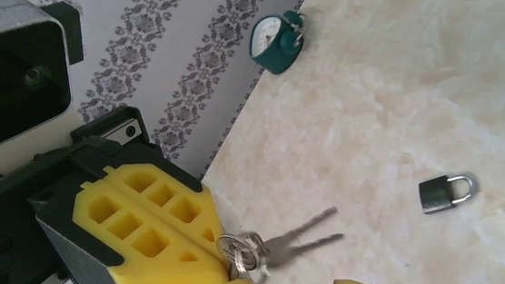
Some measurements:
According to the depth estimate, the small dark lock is 13 in from the camera.
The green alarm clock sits 22 in from the camera.
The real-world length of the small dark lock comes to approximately 2 in.
